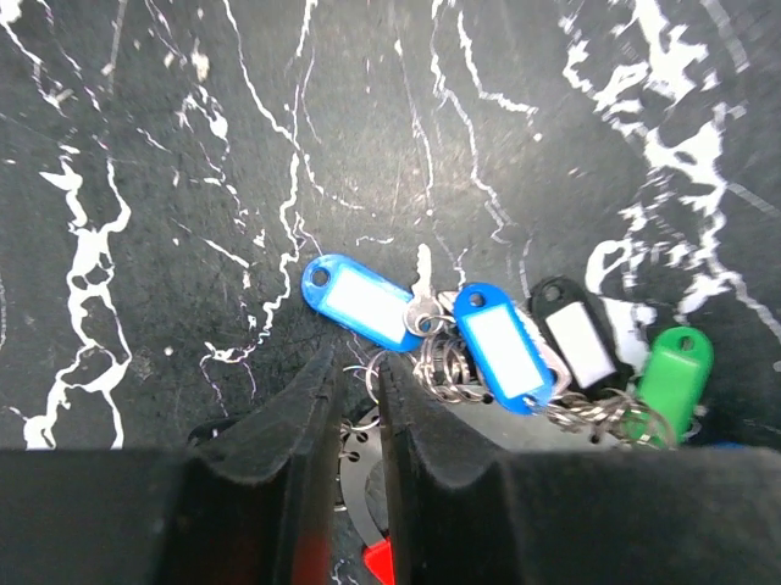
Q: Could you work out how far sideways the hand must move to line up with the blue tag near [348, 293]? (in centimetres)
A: 0.4 cm to the left
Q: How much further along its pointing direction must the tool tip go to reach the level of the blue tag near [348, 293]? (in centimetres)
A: 3.7 cm
